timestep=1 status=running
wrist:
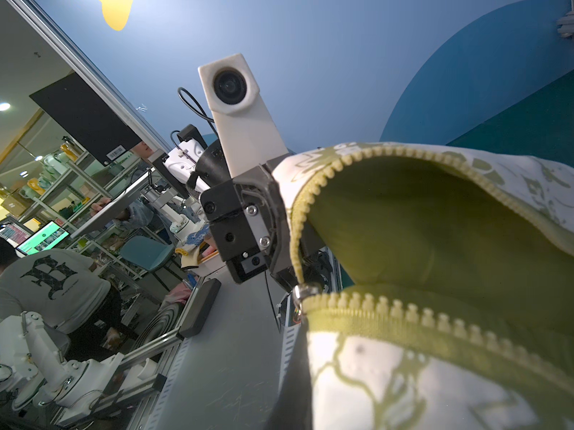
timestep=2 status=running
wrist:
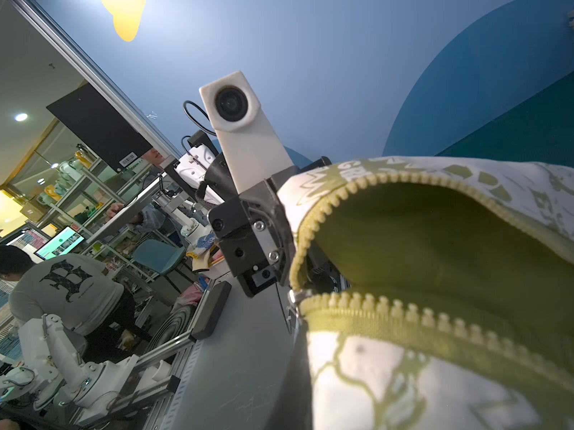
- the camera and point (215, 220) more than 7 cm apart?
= yep
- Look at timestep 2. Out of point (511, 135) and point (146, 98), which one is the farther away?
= point (146, 98)
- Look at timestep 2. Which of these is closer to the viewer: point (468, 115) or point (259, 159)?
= point (259, 159)
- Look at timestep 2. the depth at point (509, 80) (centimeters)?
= 51.7
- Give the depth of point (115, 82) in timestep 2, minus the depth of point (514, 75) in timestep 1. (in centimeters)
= 13.1
